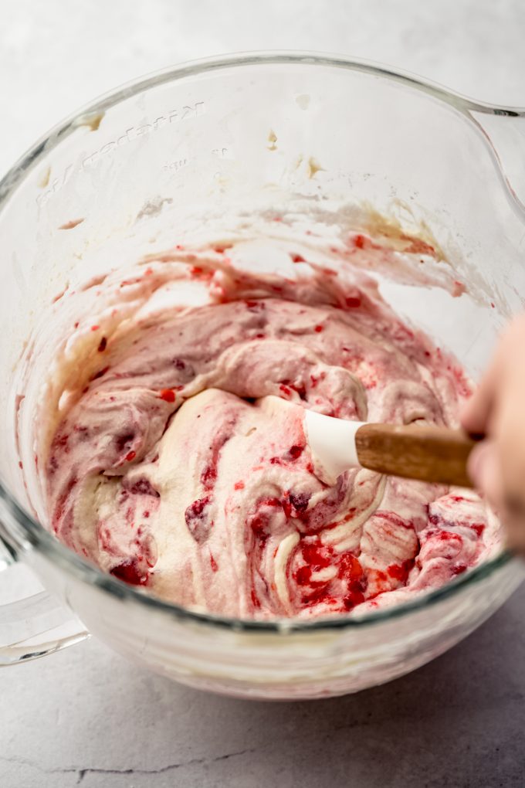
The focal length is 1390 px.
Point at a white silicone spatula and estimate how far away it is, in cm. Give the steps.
Location: (390, 448)
Edges: (306, 437), (467, 460)
Size in the image = √((467 - 306)² + (460 - 437)²) = 163 px
Physical size ≈ 7.5 cm
Depth = focal length · physical size / size in the image = 1390 · 7.5 / 163 = 64.0 cm
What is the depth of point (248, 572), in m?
0.704
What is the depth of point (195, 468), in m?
0.733
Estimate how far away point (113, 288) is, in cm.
79.6
